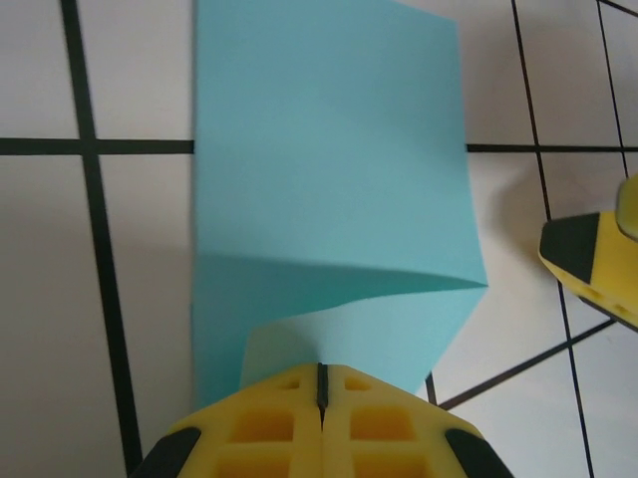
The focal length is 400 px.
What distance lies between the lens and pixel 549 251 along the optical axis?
15.5 cm

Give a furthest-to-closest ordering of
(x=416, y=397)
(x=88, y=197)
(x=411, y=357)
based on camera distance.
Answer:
(x=411, y=357)
(x=88, y=197)
(x=416, y=397)

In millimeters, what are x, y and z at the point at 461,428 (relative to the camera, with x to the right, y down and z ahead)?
(24, 31, 64)

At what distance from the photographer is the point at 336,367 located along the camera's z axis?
0.290ft

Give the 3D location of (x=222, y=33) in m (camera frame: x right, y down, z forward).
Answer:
(-0.028, -0.062, 0.117)

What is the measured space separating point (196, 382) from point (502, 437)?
13.4 centimetres

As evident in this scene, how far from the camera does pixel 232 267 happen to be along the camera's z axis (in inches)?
4.41

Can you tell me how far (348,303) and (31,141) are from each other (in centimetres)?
9.6

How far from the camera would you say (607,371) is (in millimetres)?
215

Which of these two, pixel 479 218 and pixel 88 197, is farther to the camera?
pixel 479 218

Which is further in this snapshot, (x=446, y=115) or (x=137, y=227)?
(x=446, y=115)

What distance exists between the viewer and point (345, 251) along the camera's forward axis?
0.133m

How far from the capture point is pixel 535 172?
197 mm

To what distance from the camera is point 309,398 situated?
7.4 cm

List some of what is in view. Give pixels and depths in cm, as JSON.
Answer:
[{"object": "folded light-blue paper sheet", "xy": [329, 149], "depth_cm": 13.3}]

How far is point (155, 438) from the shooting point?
0.097 meters

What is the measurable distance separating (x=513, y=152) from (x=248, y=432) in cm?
17.7
